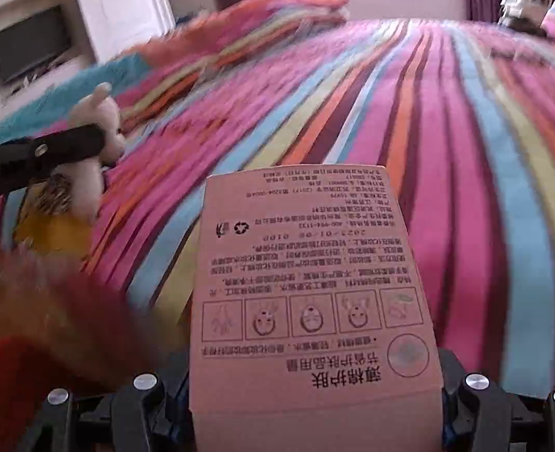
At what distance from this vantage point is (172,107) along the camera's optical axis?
64.4cm

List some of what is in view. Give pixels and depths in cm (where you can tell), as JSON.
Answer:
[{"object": "TV", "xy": [28, 41]}, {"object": "pink printed carton", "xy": [313, 311], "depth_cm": 8.6}]

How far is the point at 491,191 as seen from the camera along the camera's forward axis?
200mm

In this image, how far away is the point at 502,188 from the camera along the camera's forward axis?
19.9 cm

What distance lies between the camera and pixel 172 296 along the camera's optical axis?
0.221m

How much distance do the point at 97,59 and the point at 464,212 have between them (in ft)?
7.891

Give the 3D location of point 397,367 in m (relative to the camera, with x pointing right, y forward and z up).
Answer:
(0.032, 0.076, -0.039)

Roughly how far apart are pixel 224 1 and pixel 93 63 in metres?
1.453

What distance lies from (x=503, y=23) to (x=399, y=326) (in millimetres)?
1486

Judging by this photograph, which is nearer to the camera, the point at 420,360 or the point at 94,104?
the point at 420,360

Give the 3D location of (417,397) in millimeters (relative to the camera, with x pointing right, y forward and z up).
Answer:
(37, 71, -47)

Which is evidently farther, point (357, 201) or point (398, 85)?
point (398, 85)

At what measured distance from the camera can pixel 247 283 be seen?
90mm

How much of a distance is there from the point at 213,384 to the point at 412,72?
21.52 inches

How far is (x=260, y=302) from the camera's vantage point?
87 millimetres

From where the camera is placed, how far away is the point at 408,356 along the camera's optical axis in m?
0.078

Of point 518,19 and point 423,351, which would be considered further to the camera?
point 518,19

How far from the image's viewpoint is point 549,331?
11.5 centimetres
